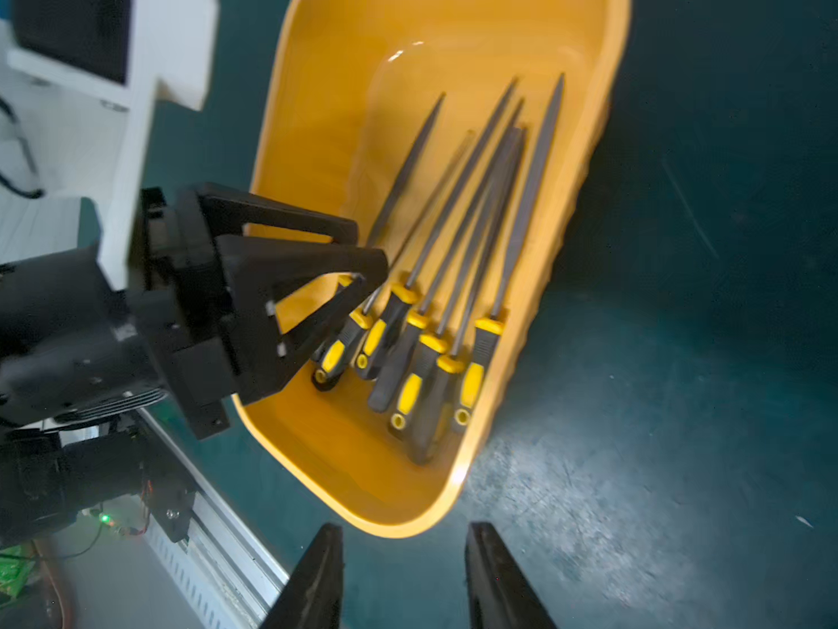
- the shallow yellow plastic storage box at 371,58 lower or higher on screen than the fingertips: higher
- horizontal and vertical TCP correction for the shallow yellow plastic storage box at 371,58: 1 centimeter left, 13 centimeters up
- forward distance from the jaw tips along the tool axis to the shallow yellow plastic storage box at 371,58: 21 centimeters
